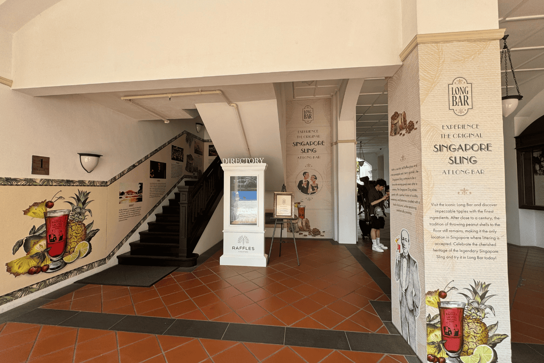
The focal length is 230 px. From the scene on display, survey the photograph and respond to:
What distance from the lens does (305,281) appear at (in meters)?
3.49

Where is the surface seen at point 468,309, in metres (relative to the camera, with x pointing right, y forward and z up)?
(1.57, 1.82, -1.02)

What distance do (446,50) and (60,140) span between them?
4.80m

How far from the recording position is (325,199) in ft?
21.1

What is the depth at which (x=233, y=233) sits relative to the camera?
14.2ft

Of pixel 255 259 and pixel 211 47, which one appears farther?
pixel 255 259

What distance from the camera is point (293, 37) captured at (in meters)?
2.33

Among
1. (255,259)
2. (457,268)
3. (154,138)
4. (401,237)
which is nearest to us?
(457,268)

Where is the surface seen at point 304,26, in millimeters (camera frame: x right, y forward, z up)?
(336, 2312, 1579)

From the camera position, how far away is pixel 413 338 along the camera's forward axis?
201 cm

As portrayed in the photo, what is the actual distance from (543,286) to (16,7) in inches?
302

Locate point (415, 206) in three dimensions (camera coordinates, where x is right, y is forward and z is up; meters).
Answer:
(1.25, 1.98, -0.22)

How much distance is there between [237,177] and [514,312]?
422 centimetres

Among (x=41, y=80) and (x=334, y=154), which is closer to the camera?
(x=41, y=80)

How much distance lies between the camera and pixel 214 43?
2.43m

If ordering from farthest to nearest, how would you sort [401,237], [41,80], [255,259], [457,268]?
[255,259], [41,80], [401,237], [457,268]

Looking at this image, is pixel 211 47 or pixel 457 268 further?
pixel 211 47

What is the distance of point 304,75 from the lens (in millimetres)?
2436

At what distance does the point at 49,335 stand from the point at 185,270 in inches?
75.1

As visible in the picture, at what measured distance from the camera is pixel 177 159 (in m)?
6.41

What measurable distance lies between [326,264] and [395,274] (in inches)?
79.8

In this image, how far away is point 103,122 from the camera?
402cm

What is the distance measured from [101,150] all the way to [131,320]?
115 inches
